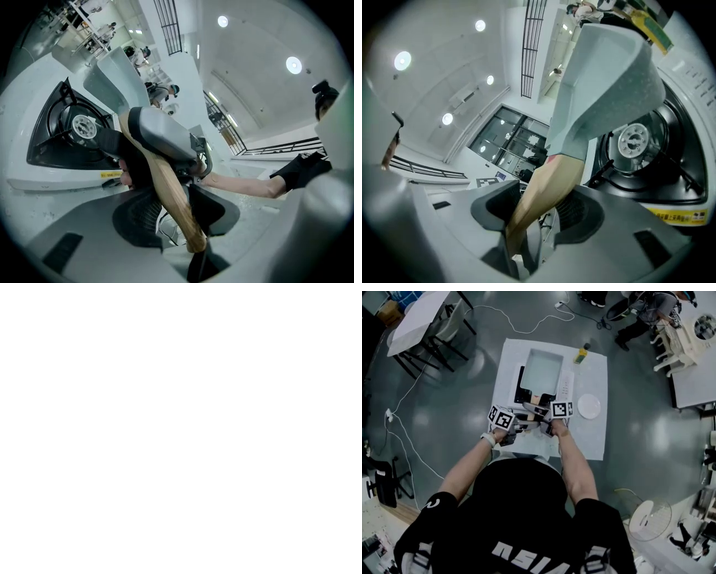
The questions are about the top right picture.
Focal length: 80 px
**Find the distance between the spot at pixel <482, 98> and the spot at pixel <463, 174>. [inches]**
188.0 in

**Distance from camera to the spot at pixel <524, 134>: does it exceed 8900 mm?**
no

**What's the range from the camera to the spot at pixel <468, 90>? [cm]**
306.2 cm

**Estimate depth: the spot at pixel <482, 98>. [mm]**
4683 mm

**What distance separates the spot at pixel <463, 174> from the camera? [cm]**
317.9 cm

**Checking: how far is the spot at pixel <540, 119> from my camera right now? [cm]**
524.7 cm

